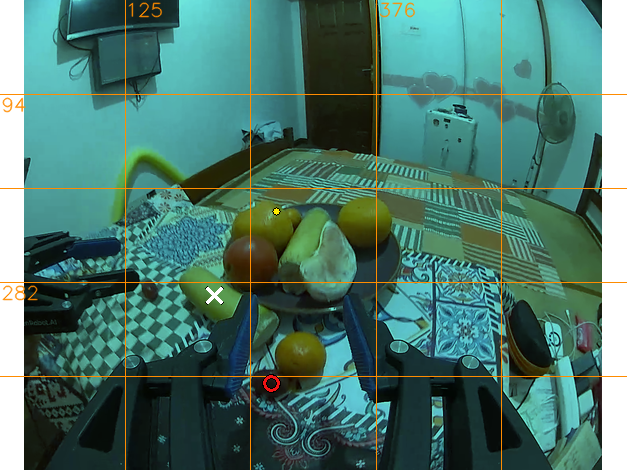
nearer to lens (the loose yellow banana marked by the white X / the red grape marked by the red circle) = red grape
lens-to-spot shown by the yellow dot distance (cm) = 25.5
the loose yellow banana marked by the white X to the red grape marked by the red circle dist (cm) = 9.0
